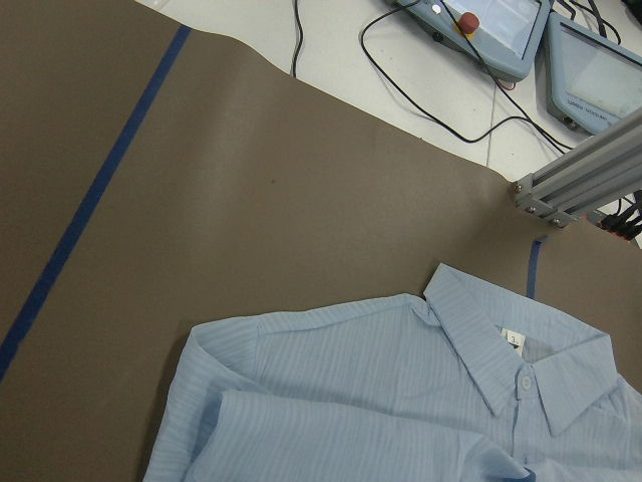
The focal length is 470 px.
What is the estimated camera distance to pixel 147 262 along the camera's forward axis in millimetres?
338

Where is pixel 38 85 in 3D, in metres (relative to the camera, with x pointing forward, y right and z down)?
(0.352, -0.214, -0.119)

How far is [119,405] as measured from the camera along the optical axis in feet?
0.986

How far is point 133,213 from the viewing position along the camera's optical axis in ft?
1.136

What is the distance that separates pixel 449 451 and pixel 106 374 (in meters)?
0.263

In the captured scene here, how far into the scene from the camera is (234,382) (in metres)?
0.330

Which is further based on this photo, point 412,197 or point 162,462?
point 412,197

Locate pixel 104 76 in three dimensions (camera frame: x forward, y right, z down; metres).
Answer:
(0.375, -0.174, -0.134)

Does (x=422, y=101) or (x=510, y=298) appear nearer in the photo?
(x=510, y=298)

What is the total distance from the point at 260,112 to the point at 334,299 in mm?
179

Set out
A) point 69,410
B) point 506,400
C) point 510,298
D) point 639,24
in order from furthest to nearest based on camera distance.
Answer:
point 639,24, point 510,298, point 506,400, point 69,410

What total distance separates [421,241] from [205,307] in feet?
0.681

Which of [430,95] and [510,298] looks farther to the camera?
[430,95]

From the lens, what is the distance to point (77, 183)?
13.31 inches

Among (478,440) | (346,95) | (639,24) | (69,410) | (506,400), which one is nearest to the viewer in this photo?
(69,410)

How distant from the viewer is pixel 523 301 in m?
0.454

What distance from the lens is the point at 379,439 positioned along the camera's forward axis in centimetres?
35.3

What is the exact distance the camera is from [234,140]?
0.399 meters

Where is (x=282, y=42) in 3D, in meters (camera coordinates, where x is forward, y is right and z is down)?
(0.598, -0.050, -0.258)

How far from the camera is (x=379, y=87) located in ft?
2.079

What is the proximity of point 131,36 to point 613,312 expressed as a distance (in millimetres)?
545

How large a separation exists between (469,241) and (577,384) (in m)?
0.166

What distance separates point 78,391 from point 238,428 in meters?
0.105
